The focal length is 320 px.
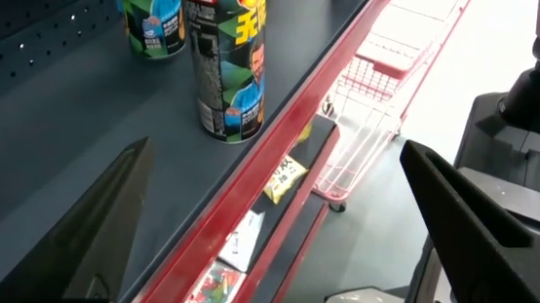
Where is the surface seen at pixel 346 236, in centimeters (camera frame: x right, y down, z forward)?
(31.6, 35.5, 133.4)

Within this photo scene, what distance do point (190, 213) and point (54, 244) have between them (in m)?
0.20

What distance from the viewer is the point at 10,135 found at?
329mm

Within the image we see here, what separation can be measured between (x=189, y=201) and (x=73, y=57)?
0.29 metres

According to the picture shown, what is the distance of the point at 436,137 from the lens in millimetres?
1664

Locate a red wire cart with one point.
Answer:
(388, 100)

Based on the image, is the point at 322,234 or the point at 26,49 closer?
the point at 26,49

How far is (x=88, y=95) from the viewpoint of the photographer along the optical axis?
37.4cm

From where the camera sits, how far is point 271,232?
0.72 m

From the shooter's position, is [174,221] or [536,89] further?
[536,89]

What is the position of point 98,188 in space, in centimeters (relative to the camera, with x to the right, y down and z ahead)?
(-5.1, 1.1, 9.3)

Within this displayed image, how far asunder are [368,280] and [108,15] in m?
1.21

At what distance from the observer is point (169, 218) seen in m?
0.27

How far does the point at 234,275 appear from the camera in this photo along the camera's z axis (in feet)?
2.11

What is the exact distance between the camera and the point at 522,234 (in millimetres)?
85

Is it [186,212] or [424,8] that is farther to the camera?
[424,8]

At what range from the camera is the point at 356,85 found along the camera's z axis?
36.27 inches

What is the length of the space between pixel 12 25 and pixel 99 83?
0.350ft
